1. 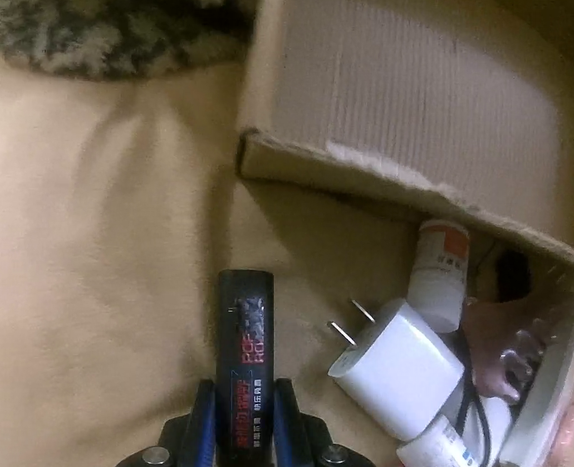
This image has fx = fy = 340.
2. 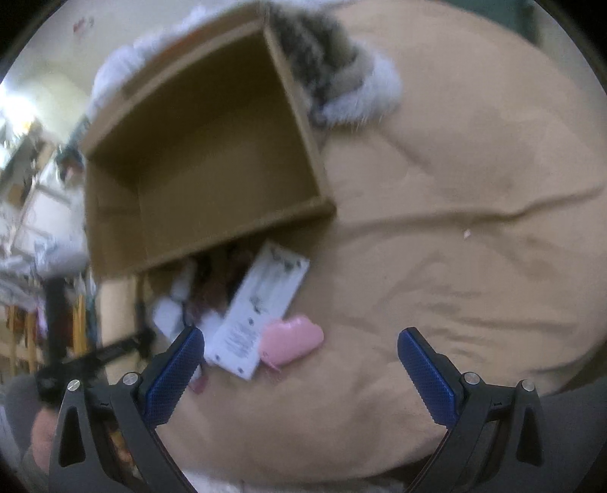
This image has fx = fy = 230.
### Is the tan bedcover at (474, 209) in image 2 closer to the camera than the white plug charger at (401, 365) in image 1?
no

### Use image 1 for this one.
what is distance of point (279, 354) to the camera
11.0 cm

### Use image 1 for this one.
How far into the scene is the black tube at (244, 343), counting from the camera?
9.8 cm

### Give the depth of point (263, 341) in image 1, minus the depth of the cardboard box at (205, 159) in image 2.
-15.0 cm

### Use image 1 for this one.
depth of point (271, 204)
12.6 cm

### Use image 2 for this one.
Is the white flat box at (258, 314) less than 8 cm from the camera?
no

